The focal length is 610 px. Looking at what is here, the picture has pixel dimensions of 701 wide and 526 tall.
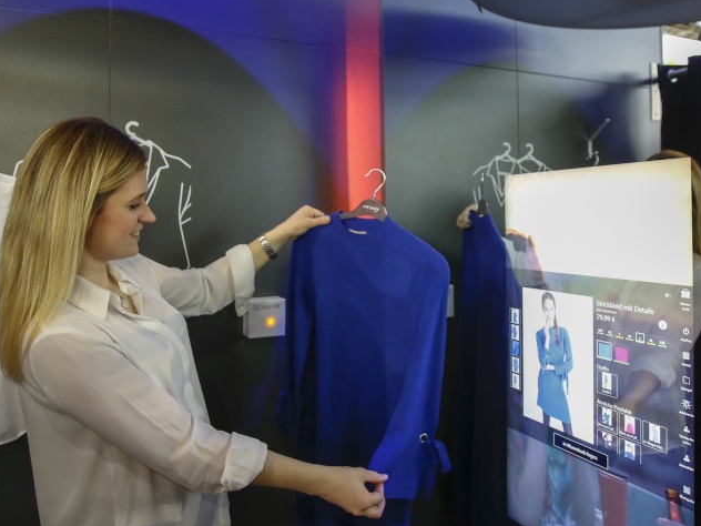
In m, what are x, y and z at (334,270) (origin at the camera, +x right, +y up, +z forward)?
(-0.05, -0.02, 1.66)

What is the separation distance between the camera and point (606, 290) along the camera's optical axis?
1173 mm

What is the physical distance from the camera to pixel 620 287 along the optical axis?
3.75 ft

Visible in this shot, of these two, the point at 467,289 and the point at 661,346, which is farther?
the point at 467,289

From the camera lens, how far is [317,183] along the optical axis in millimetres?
2065

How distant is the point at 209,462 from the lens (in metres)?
1.15

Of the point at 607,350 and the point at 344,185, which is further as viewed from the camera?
the point at 344,185

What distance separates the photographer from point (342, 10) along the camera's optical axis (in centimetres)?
208

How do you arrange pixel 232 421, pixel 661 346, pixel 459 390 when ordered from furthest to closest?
pixel 232 421
pixel 459 390
pixel 661 346

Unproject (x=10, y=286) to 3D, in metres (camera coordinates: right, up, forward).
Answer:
(-0.67, -0.05, 1.17)

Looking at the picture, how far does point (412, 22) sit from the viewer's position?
1707mm

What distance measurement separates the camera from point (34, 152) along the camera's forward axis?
1191 mm

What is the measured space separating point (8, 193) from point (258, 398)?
986 millimetres

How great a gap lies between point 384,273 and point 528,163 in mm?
464

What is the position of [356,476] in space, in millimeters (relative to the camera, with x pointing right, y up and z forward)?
(12, -459, 1288)

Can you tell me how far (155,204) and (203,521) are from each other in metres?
0.95

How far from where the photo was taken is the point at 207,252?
193 centimetres

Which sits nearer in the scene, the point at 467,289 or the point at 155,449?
the point at 155,449

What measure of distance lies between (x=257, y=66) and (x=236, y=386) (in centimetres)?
105

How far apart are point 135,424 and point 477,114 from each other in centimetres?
103

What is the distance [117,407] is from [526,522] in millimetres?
973

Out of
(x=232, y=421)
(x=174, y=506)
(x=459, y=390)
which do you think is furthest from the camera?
(x=232, y=421)

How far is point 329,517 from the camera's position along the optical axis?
5.71 ft
